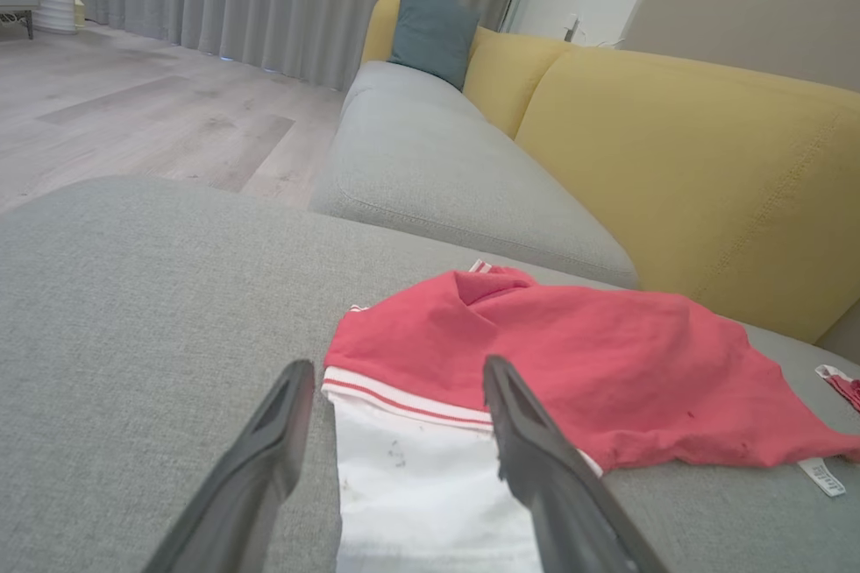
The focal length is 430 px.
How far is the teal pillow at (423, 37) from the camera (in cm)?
245.2
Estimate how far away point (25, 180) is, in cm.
104.8
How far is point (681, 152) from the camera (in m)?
0.750
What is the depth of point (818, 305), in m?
0.670
